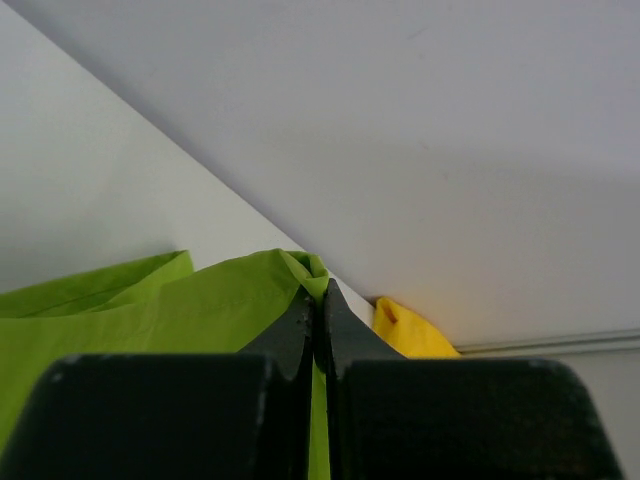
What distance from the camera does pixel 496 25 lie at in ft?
0.922

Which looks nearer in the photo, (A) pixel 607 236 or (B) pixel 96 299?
(B) pixel 96 299

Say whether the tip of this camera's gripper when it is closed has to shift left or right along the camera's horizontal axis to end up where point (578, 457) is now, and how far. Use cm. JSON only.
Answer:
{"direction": "right", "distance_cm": 2.2}

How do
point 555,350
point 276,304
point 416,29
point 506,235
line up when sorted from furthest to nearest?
point 555,350 → point 506,235 → point 416,29 → point 276,304

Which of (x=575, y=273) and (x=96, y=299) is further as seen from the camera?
(x=575, y=273)

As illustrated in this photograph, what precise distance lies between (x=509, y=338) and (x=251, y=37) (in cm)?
71.9

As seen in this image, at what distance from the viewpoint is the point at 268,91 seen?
1.158 feet

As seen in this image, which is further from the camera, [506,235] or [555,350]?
[555,350]

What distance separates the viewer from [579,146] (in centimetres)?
36.2

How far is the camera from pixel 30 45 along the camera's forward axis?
307 mm

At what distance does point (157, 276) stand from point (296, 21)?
236 mm

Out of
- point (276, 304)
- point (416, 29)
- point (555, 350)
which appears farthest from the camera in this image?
point (555, 350)

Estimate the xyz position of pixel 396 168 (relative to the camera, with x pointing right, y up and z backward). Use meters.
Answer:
(0.077, 0.079, -0.414)

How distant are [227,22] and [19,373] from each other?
282 mm

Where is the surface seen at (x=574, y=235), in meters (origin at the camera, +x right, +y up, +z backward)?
(0.307, 0.009, -0.473)

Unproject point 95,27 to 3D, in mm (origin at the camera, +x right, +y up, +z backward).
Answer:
(-189, 179, -321)

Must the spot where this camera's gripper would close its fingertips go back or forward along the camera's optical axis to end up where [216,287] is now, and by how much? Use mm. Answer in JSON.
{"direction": "forward", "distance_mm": 35}

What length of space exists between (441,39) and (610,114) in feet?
0.542

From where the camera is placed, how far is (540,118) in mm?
341

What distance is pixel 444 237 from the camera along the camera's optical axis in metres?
0.510

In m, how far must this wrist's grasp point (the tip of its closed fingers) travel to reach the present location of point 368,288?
0.517

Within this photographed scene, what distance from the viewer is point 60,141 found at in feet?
1.013

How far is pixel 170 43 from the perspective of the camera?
32.5cm

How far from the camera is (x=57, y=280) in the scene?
0.915 feet

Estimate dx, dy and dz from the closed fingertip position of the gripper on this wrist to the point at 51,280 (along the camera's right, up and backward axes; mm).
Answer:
(-193, -9, -128)

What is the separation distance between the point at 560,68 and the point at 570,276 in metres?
0.351

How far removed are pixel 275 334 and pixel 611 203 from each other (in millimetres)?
463
